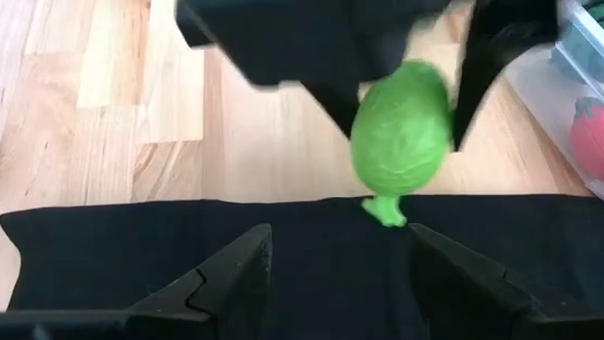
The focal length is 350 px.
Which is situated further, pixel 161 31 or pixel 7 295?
pixel 161 31

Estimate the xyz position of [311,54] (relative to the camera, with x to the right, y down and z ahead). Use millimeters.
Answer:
(2, -28, 86)

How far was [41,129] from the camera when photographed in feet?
0.824

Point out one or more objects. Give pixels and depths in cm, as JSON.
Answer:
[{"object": "held fruit", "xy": [402, 134], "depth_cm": 15.8}]

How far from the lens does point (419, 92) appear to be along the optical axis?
156mm

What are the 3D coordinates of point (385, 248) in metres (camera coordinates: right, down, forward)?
(0.052, 0.048, 0.214)

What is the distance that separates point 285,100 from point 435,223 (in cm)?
14.0

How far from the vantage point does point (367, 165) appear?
0.168 m

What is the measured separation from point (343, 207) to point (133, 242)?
0.125 meters

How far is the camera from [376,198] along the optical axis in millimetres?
181

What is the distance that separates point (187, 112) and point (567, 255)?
27.7 centimetres

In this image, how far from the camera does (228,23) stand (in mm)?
81

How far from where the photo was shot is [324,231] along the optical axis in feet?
0.707

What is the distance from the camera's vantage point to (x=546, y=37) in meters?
0.107

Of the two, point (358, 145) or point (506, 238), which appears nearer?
point (358, 145)

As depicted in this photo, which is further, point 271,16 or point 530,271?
point 530,271

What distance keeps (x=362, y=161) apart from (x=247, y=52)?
0.095 metres

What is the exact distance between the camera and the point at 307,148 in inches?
9.93
